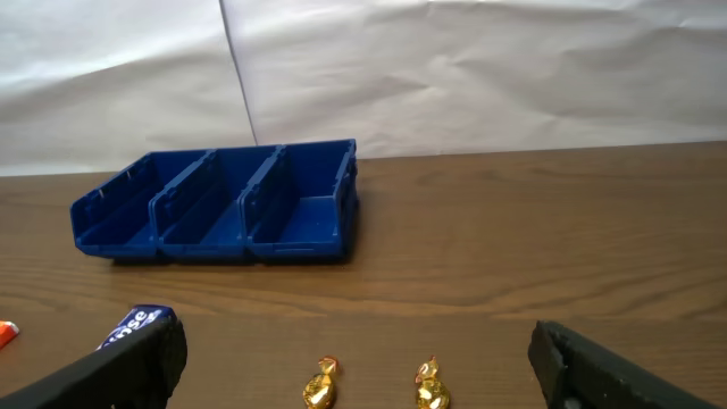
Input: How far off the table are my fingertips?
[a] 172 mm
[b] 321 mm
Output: [a] 172 mm
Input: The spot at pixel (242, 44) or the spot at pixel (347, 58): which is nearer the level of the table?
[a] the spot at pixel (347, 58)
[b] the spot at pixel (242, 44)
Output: [a] the spot at pixel (347, 58)
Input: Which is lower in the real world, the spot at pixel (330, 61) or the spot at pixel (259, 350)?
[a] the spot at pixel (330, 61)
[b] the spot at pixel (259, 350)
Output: [b] the spot at pixel (259, 350)
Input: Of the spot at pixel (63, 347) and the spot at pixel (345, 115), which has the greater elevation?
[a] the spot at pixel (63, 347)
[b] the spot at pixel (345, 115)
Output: [b] the spot at pixel (345, 115)
